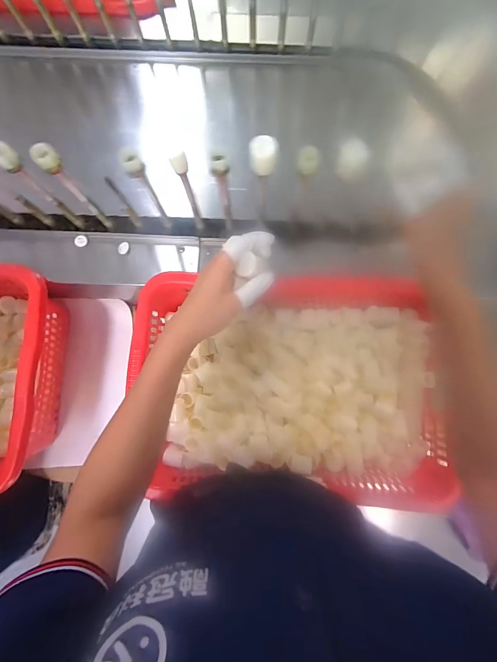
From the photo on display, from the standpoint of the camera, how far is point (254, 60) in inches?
25.37

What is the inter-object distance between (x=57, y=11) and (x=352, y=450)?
0.911 m

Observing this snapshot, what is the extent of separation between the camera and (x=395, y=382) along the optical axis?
0.580 m

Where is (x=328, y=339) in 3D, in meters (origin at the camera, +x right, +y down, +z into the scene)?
(0.158, 0.018, 0.626)

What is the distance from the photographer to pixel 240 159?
0.809 m

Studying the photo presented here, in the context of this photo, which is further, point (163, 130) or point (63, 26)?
point (163, 130)

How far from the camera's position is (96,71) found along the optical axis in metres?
0.655

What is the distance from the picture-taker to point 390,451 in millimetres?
562

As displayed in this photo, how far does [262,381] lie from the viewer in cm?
63.4

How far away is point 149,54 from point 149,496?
2.575 ft

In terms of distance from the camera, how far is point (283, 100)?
71.4cm

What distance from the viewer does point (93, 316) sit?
2.261ft

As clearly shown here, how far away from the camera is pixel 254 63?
647 millimetres

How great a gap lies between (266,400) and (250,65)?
2.220 ft

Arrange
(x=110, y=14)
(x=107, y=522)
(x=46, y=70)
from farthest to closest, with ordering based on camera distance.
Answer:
(x=46, y=70)
(x=110, y=14)
(x=107, y=522)

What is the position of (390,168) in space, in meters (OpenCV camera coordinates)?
(0.321, -0.367, 0.717)

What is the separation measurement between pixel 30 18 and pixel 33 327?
54.1 centimetres

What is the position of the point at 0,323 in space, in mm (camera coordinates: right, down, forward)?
(-484, -15, 633)

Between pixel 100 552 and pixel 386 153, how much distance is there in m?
0.859

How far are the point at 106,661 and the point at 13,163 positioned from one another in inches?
18.79

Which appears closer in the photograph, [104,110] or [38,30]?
[38,30]

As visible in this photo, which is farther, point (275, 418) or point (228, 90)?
point (228, 90)

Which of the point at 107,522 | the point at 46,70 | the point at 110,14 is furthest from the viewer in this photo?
the point at 46,70
